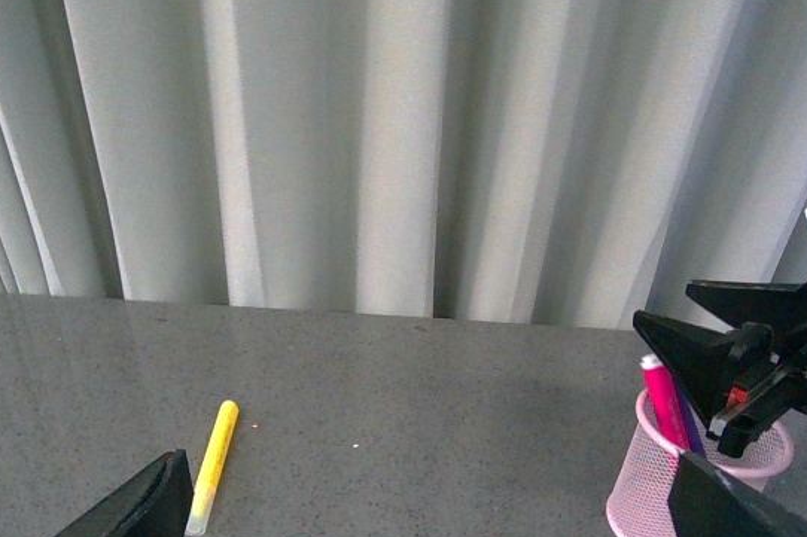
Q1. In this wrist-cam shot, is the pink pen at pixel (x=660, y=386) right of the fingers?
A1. Yes

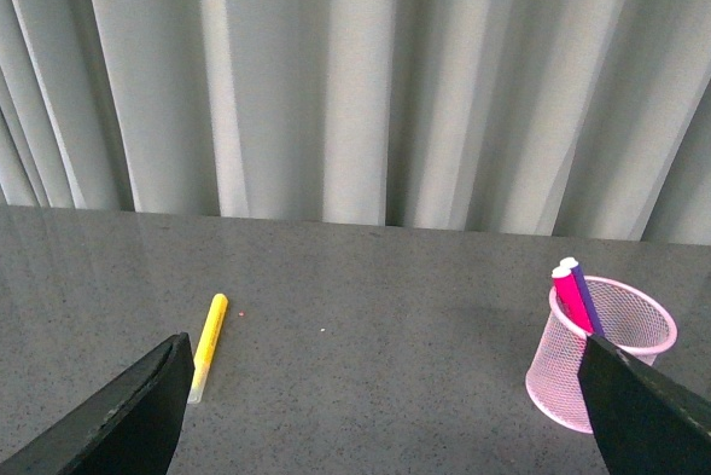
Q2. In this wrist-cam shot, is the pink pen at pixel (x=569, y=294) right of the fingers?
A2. Yes

